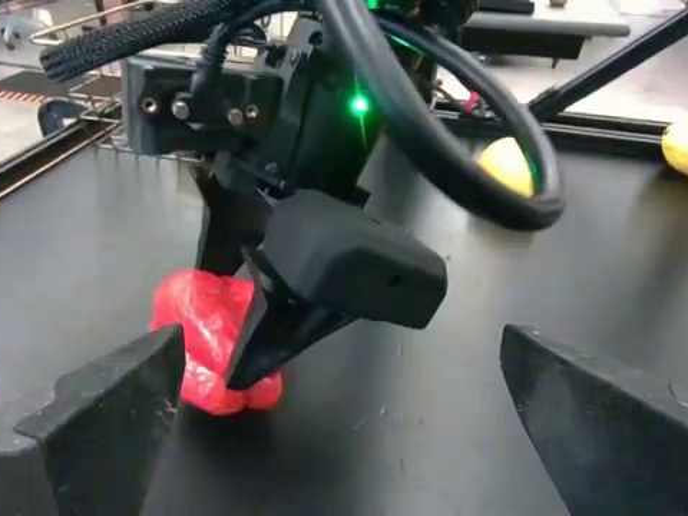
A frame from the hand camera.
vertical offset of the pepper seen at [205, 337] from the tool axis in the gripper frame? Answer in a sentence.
The TCP, moving up or down in gripper coordinates to center on the pepper seen at [205, 337], needs to go 5.8 cm down.
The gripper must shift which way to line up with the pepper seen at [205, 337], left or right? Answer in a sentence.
The side of the gripper that the pepper seen at [205, 337] is on is the left.
